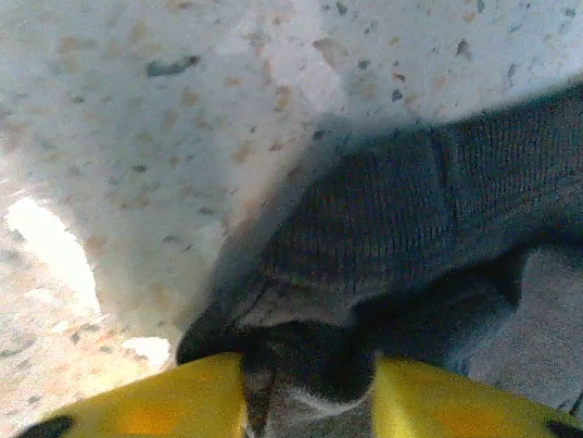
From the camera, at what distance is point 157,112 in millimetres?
67

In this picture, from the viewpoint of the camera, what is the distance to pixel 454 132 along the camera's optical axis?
81mm

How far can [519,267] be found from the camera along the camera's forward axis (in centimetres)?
9.2

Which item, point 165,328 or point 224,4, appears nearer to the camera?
point 224,4

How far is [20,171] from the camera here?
0.066 metres

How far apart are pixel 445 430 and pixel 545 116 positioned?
64 millimetres

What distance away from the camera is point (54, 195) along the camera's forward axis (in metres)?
0.069

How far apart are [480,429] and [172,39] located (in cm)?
7.3

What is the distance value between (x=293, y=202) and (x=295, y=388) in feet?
0.119

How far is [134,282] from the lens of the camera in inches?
3.24

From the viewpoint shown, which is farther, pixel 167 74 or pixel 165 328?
pixel 165 328

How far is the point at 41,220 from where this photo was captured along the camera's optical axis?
0.071 m

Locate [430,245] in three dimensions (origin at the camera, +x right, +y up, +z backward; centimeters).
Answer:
(2.6, -0.5, -7.8)

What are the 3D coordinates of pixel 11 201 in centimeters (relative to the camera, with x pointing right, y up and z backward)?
(-4.5, 0.3, -6.8)

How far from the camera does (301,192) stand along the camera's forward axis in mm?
81

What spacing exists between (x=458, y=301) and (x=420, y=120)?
3.9cm

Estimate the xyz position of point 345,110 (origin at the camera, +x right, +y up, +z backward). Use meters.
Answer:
(0.010, 0.019, -0.075)

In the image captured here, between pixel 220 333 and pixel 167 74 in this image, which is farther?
pixel 220 333

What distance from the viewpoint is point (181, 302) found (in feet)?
0.288

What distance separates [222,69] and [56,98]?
2.4 cm

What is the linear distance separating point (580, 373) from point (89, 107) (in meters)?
0.149
